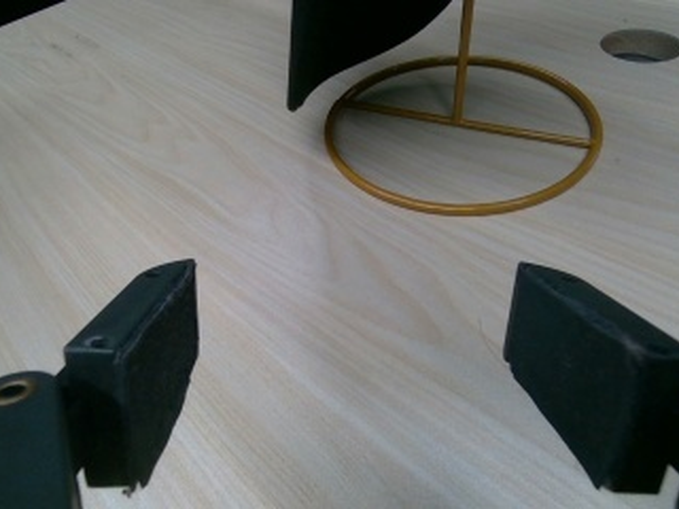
Question: If I'm looking through this camera, how far away is the cap @ (336,43)?
Answer: It's 25.0cm away.

Question: What depth would a depth sensor at the camera report for pixel (361,440)?
Answer: 16.8cm, roughly.

Question: depth from camera for pixel (576,107)
Answer: 28.7cm from the camera.

Question: please estimate depth for pixel (590,270)
Answer: Its depth is about 20.9cm.

Question: Can you estimate how far the cap @ (336,43) is from pixel (28,187)?
Answer: It's about 21.5cm.

Question: How far apart, point to point, are pixel (590,270) and pixel (618,185)?
Answer: ~6.1cm

Question: What depth does the camera see pixel (482,314) at?
Answer: Depth: 19.8cm.

